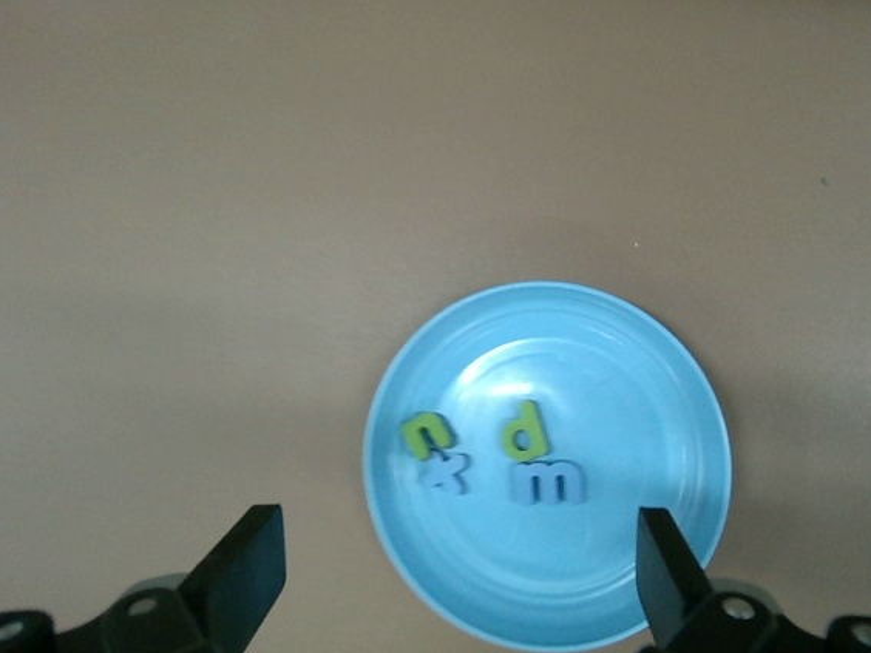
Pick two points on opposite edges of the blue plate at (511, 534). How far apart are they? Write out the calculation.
True size ≈ 19.7 cm
Opposite edges: (416, 592), (672, 337)
Size in the image = √((672 − 416)² + (592 − 337)²) = 361 px
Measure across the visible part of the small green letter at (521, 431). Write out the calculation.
True size ≈ 2.3 cm
Opposite edges: (502, 438), (540, 426)
Size in the image = √((540 − 502)² + (438 − 426)²) = 40 px
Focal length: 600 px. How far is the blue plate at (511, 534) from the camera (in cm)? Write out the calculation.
Depth = focal length × true size ÷ size in the image = 600 × 19.7 ÷ 361 = 32.7 cm
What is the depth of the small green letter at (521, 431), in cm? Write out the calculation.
Depth = focal length × true size ÷ size in the image = 600 × 2.3 ÷ 40 = 34.5 cm
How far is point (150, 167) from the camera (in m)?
0.404
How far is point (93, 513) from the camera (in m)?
0.392
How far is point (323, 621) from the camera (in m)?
0.361
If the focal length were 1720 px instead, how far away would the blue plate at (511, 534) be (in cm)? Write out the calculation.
Depth = focal length × true size ÷ size in the image = 1720 × 19.7 ÷ 361 = 93.9 cm
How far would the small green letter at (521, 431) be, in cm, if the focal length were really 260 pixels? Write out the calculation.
Depth = focal length × true size ÷ size in the image = 260 × 2.3 ÷ 40 = 14.9 cm
